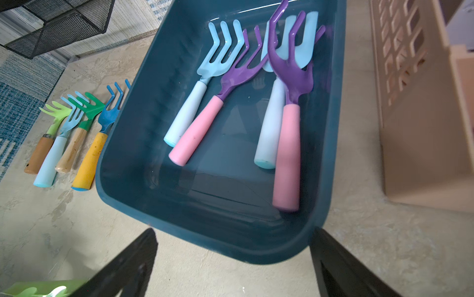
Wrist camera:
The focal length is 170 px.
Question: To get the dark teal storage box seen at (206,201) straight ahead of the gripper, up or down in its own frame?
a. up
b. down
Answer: b.

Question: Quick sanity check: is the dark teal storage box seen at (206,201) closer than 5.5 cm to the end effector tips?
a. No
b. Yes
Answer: a.

